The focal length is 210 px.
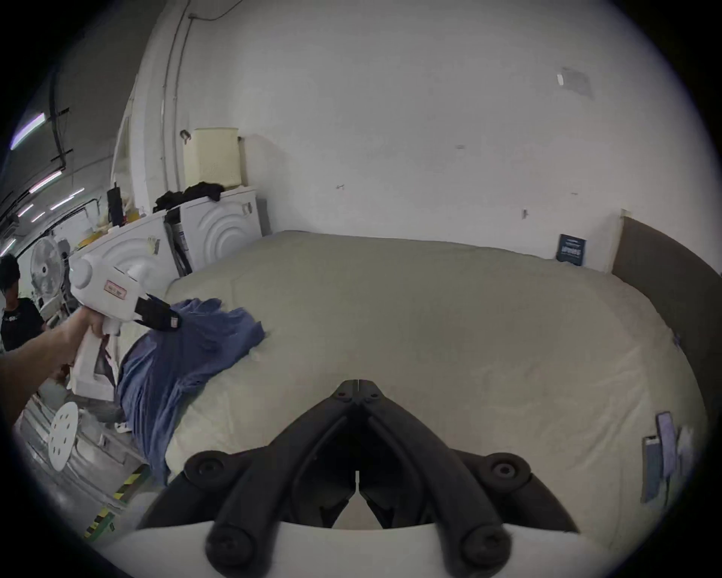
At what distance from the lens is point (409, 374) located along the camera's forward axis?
0.323 metres

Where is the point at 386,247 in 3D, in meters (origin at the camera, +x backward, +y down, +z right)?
(-0.904, -0.179, 0.107)

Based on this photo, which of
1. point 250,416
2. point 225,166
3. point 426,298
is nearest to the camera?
point 250,416

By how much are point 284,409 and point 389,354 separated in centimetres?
19.9

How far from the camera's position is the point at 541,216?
73.8cm

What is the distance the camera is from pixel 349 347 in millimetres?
387

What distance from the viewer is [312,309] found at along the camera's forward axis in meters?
0.506

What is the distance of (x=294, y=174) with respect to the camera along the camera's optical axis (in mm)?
1195

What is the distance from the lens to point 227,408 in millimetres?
266

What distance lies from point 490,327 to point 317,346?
0.361 m

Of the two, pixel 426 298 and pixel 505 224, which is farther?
pixel 505 224

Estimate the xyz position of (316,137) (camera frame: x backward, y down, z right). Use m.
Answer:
(-1.022, -0.883, -0.257)

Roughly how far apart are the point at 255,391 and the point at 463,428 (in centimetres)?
32.1

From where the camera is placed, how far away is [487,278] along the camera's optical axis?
59.6cm

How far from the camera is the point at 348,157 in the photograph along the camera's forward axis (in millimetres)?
1016

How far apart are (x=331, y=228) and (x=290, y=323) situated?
92.3cm

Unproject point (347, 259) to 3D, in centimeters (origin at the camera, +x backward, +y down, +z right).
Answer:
(-79.9, -11.3, -5.2)

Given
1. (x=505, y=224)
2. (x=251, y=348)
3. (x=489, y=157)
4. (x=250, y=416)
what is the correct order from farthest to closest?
(x=505, y=224), (x=489, y=157), (x=251, y=348), (x=250, y=416)

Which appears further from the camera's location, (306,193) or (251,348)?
(306,193)

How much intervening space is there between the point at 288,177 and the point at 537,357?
1491mm

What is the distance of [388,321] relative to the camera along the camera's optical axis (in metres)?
0.447

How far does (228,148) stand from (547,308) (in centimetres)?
187.4

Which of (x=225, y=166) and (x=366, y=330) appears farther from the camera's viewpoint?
(x=225, y=166)
